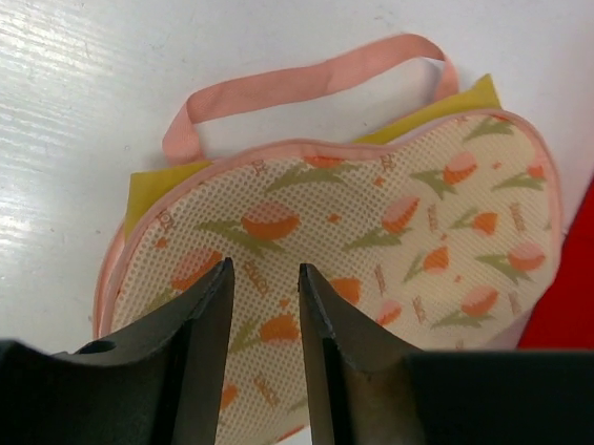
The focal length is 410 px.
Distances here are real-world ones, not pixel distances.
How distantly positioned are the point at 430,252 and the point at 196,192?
0.151 m

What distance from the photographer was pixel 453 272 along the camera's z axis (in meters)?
0.277

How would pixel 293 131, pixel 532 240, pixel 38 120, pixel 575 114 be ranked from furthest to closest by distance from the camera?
pixel 575 114, pixel 532 240, pixel 293 131, pixel 38 120

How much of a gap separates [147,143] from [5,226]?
3.18 inches

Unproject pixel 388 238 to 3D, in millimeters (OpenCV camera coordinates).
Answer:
(53, 9, 247)

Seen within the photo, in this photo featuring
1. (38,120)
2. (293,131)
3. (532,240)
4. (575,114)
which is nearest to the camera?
(38,120)

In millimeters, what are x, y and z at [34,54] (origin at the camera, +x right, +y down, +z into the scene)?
(-122, -79, 183)

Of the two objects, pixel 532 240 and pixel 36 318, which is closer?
pixel 36 318

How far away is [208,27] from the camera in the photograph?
0.691 feet

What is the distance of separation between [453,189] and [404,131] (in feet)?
0.159

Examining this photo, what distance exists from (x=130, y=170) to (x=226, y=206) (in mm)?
56

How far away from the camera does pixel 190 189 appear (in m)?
0.197

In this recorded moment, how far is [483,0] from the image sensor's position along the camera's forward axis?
0.282 metres

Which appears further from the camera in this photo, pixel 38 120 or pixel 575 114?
pixel 575 114

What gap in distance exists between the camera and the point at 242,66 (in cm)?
22.2

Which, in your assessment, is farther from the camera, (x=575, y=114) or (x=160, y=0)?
(x=575, y=114)

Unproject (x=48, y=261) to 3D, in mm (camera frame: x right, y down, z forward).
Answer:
(-130, 20, 209)

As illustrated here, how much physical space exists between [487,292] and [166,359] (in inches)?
10.75

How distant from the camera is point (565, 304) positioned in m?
0.365

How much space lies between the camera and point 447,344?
29.7 cm

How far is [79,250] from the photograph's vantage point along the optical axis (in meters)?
0.213

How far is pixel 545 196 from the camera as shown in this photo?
0.294 m

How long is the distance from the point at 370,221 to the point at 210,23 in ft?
0.451
